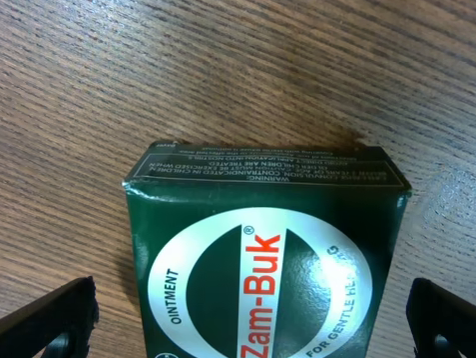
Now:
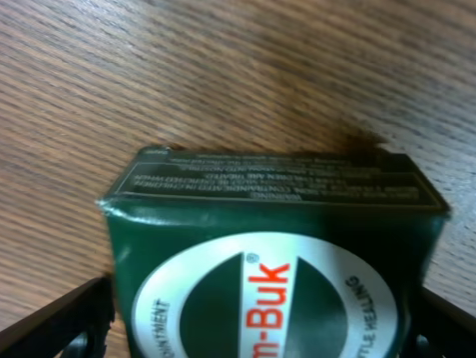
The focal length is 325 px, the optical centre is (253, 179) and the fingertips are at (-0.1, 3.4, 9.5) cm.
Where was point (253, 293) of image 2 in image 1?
[250, 261]
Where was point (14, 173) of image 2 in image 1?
[39, 166]
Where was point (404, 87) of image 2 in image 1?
[377, 89]
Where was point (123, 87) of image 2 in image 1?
[137, 90]
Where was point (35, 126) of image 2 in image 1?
[59, 123]
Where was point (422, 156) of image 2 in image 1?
[395, 149]
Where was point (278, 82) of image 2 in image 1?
[270, 85]
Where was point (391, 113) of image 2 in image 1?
[367, 112]
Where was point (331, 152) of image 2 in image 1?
[316, 145]
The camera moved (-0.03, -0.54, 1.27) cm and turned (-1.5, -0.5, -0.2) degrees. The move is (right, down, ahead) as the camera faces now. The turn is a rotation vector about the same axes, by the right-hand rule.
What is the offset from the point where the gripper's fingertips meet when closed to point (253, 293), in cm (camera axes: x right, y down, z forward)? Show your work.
Same point in image 1: (250, 261)
Lens distortion: small
Corrected for the turn = (250, 261) rotated by (1.5, 0.5, 0.2) degrees = (253, 252)
Disparity in y = 252 − 293 = -41 px
Pixels from centre = 252 − 179 = 73 px
Depth = (focal length × move down − pixels from centre × move ahead) ÷ disparity = (325 × (-0.54) − 73 × 1.27) ÷ (-41) = (-175.5 − 92.71) ÷ (-41) = -268.21 ÷ (-41) = 6.5 cm
Right of the camera = (x − centre x) × depth ÷ focal length = (253 − 253) × 6.5 ÷ 325 = 0.0 cm
Down from the camera = (y − centre y) × depth ÷ focal length = (293 − 179) × 6.5 ÷ 325 = 2.3 cm
From the fingertips = (right, down, depth) − fingertips = (0.0, 2.3, 6.5) − (-0.1, 3.4, 9.5) = (0.1, -1.1, -3.0) cm
Between the fingers? no
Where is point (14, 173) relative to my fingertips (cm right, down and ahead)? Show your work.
Same point in image 1: (39, 166)
Lens distortion: small
Corrected for the turn = (39, 166) rotated by (1.5, 0.5, 0.2) degrees = (43, 157)
Disparity in x = 43 − 14 = 29 px
Pixels from centre = 43 − 253 = -210 px
Depth = (focal length × move right − pixels from centre × move ahead) ÷ disparity = (325 × (-0.03) − (-210) × 1.27) ÷ 29 = (-9.75 − (-266.7)) ÷ 29 = 256.95 ÷ 29 = 8.9 cm
Right of the camera = (x − centre x) × depth ÷ focal length = (14 − 253) × 8.9 ÷ 325 = -6.5 cm
Down from the camera = (y − centre y) × depth ÷ focal length = (173 − 179) × 8.9 ÷ 325 = -0.2 cm
From the fingertips = (right, down, depth) − fingertips = (-6.5, -0.2, 8.9) − (-0.1, 3.4, 9.5) = (-6.4, -3.6, -0.6) cm
Between the fingers? no
